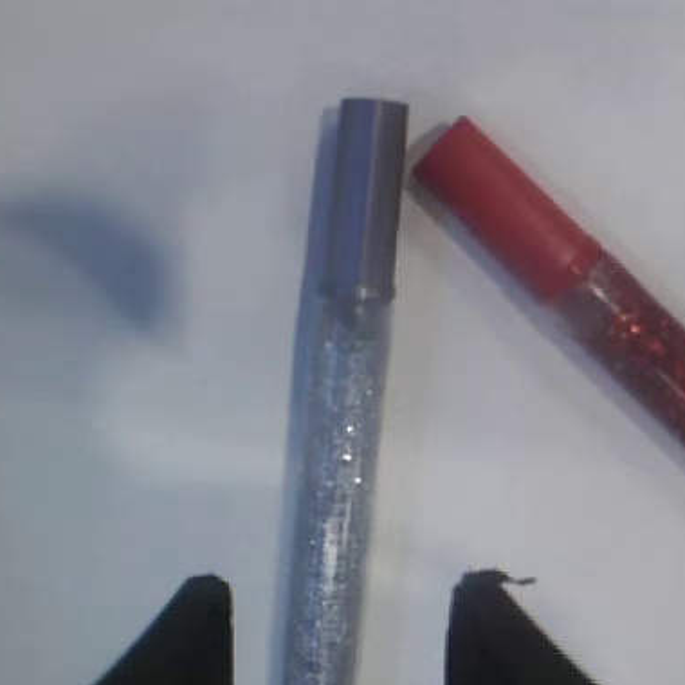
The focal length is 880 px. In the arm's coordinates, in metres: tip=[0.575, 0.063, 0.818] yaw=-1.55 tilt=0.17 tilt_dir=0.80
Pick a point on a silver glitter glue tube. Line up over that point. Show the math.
Silver glitter glue tube: pixel (339, 453)
Going straight down, the gripper lands at: (366, 513)
Error right in the image ≈ -0.005 m
Error up in the image ≈ 0.012 m
Image right, in the arm's axes = (cos(yaw), sin(yaw)) = (cos(-1.55), sin(-1.55)) = (0.021, -1.000)
Image up, in the arm's axes = (-sin(yaw), cos(yaw)) = (1.000, 0.021)
Move = error right · image right + error up · image up = -0.005 · (0.021, -1.000) + 0.012 · (1.000, 0.021) = (0.012, 0.005) m
Goal = tip + move = (0.575, 0.063) + (0.012, 0.005) = (0.587, 0.068) m
Distance to move = √(0.012² + 0.005²) = 0.013 m
Lined up to begin with (within 0.02 m)? 0.013 < 0.02, so yes
